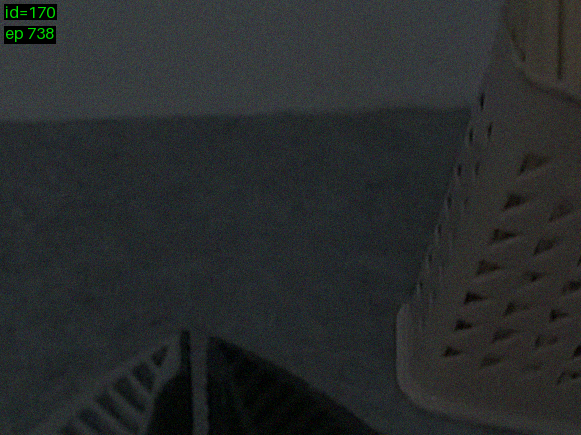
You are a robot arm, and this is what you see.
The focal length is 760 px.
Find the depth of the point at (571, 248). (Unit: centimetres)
approx. 27.3 cm
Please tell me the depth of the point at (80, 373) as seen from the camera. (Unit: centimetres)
approx. 31.2 cm
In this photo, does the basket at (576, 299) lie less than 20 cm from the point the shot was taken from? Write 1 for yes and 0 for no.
0
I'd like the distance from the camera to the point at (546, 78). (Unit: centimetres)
approx. 24.6 cm
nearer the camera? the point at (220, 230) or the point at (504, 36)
the point at (504, 36)
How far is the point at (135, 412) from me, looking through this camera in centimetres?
approx. 10.6 cm
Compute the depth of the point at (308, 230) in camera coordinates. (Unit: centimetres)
approx. 42.3 cm
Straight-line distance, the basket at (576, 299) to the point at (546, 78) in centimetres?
approx. 8.7 cm
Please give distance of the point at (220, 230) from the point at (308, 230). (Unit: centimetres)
approx. 4.9 cm
